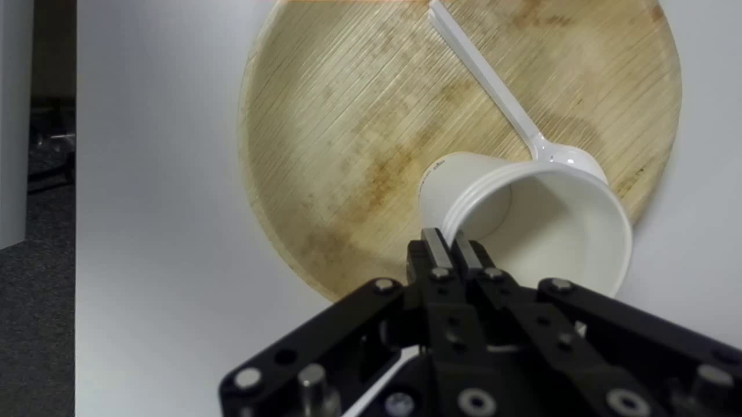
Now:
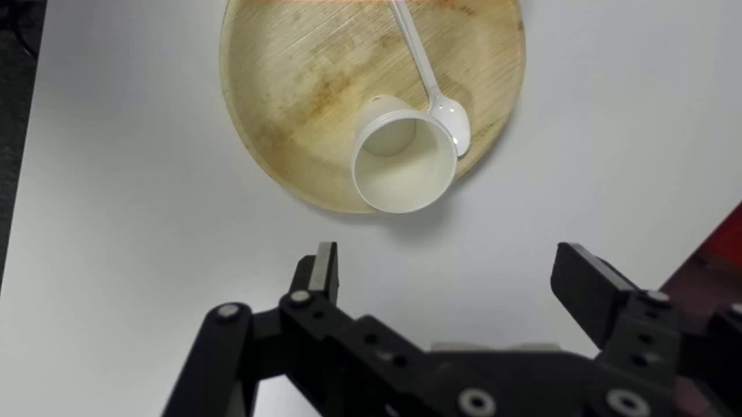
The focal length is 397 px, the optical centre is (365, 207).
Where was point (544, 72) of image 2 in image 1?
[703, 76]
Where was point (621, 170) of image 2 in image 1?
out of view
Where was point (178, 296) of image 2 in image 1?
out of view
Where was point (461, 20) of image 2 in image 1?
[554, 36]
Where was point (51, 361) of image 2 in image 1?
out of view
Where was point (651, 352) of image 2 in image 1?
on the gripper
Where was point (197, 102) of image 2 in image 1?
[237, 219]
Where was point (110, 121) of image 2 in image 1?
[150, 260]
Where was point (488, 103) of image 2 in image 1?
[626, 140]
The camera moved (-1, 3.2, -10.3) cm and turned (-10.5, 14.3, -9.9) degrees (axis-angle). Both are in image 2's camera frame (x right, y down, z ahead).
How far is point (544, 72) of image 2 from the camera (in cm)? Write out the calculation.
Same point in image 1: (703, 76)
Lens distortion: small
With the camera's turn undone = (703, 76) rotated by (10.5, -14.3, 9.9) degrees = (594, 67)
Disparity in x = 594 − 544 = 50 px
Pixels from centre = 594 − 365 = 229 px
Depth = (focal length × move right − pixels from centre × move ahead) ÷ disparity = (397 × (-1) − 229 × (-10.3)) ÷ 50 = (-397 − (-2358.7)) ÷ 50 = 1961.7 ÷ 50 = 39.2 cm
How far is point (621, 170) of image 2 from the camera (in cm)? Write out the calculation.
Same point in image 1: out of view, so can't triangulate
Estimated depth ≈ 45.0 cm
